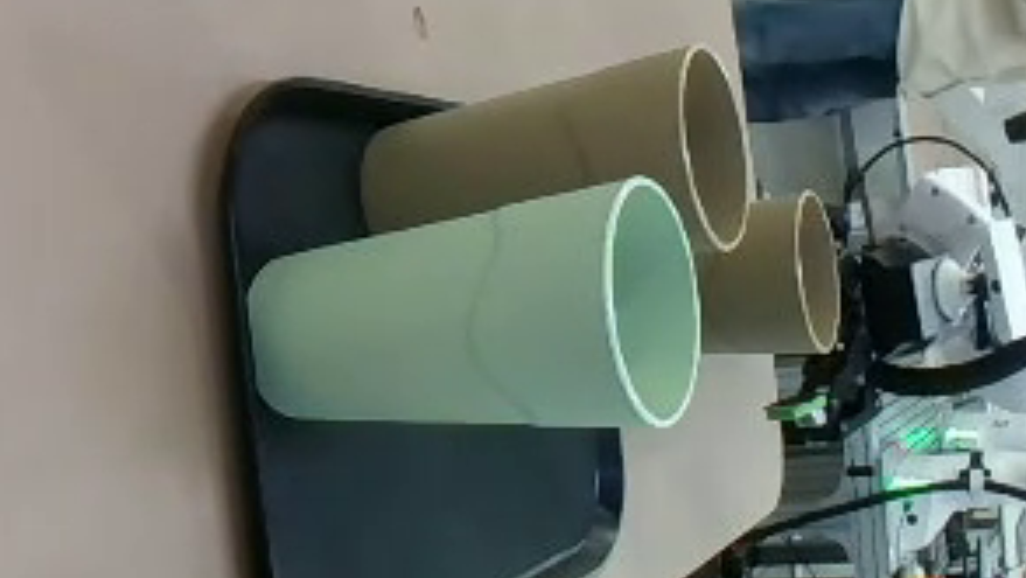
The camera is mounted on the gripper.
Give the pale mint green tumbler's coordinates in the camera frame, in centimeters, with axes x right, y down, z forward.
0.6, 0.5, 40.9
Report the vector from the camera to the tan cup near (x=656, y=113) as three numbers in centimeters, with axes x right, y down, z forward.
5.1, -7.1, 48.6
